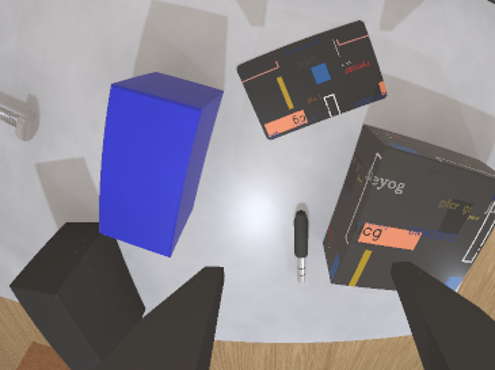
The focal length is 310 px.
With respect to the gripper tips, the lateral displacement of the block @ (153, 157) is 7.2 centimetres left.
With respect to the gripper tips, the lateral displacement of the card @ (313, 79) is 1.1 centimetres right.
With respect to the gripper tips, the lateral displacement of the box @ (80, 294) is 15.2 centimetres left.
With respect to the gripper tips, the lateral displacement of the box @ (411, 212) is 6.8 centimetres right.
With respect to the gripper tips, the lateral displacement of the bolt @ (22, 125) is 20.3 centimetres left.
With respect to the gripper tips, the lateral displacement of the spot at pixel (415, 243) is 7.7 centimetres right.
